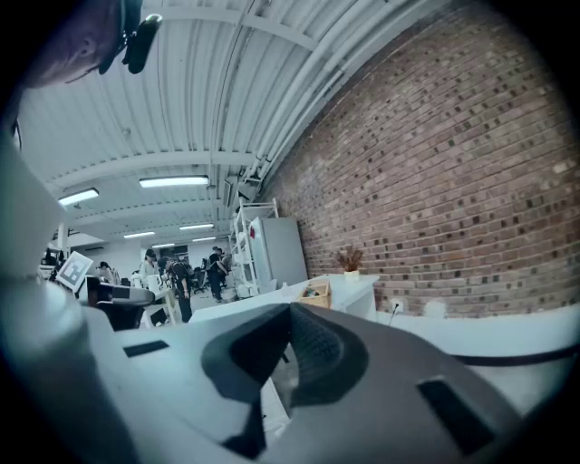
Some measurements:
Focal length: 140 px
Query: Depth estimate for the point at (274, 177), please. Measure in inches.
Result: 98.1 in
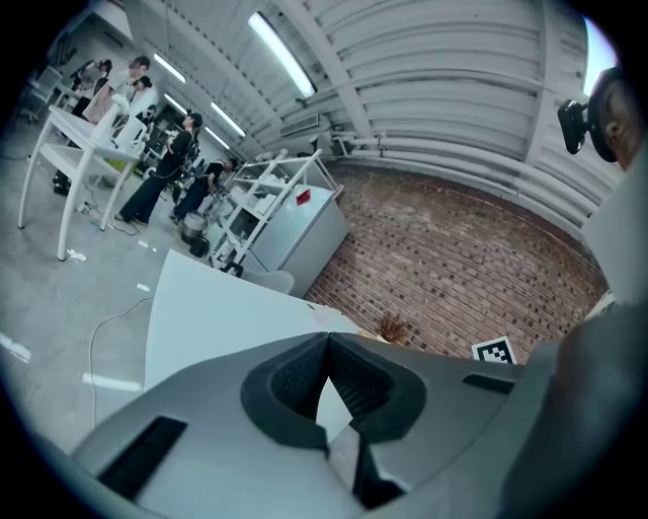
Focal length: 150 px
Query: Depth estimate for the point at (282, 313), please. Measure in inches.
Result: 22.9 in
